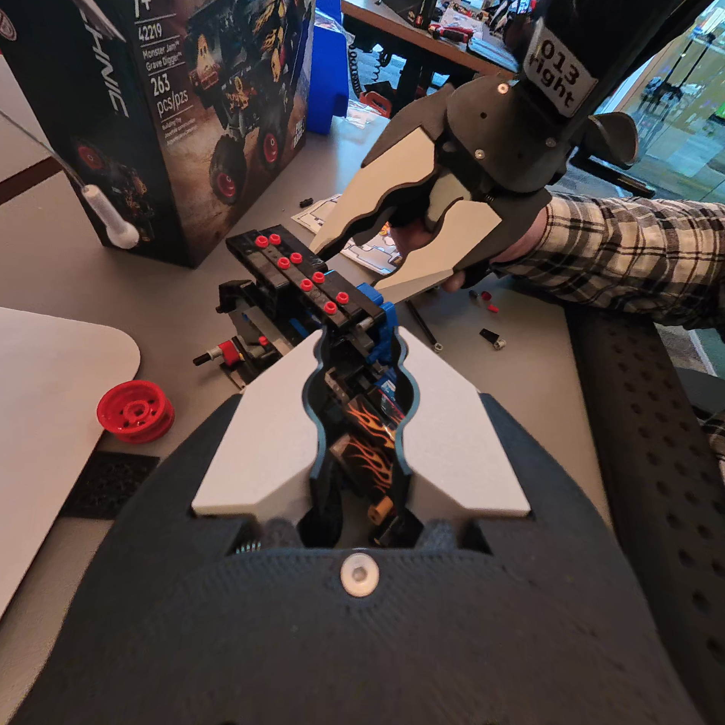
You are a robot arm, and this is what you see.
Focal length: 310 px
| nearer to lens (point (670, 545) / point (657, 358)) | point (670, 545) |
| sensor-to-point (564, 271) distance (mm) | 274 |
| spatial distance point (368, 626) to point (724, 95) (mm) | 5667 |
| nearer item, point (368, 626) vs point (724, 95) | point (368, 626) |
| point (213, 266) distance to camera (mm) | 252 |
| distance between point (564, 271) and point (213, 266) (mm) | 304 |
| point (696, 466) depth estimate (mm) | 233 |
